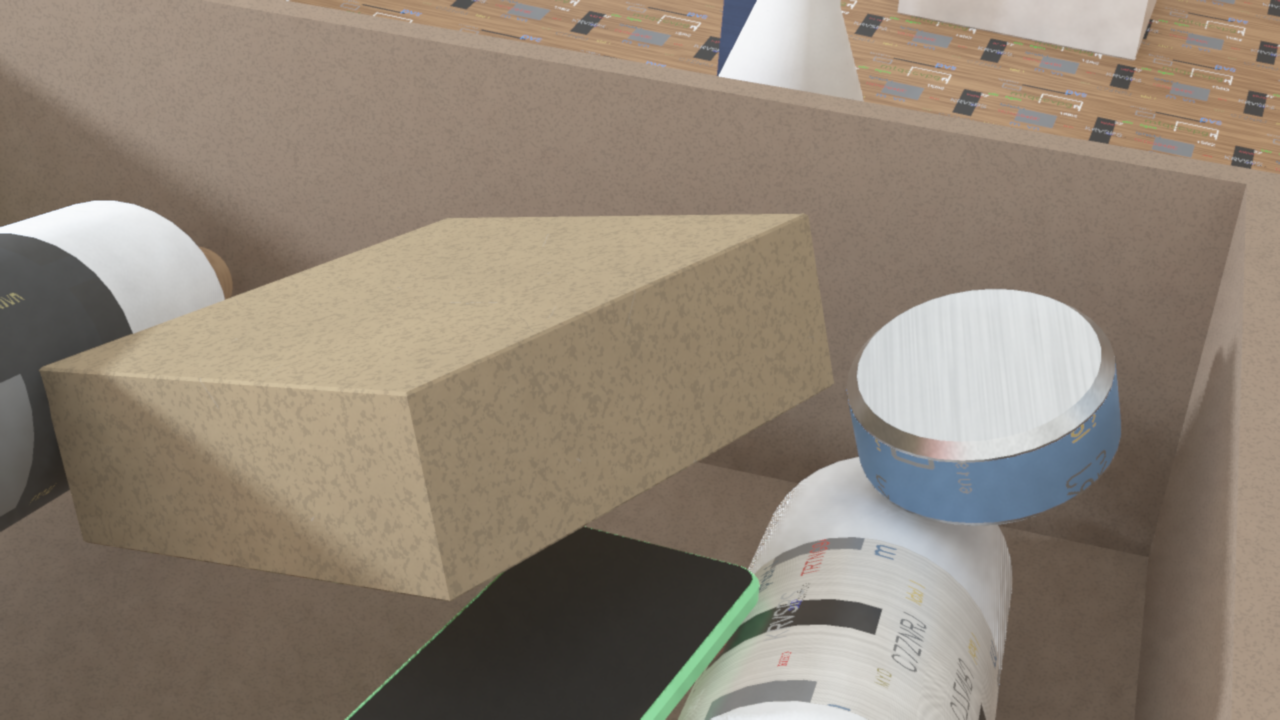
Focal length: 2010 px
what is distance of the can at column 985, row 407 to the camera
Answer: ~0.621 m
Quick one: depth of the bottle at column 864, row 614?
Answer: ~0.563 m
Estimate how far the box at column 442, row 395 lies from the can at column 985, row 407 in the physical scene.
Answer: ~0.200 m
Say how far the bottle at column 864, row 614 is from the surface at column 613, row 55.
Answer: ~2.535 m
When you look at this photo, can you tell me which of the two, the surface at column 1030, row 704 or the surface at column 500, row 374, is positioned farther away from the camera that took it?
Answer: The surface at column 1030, row 704
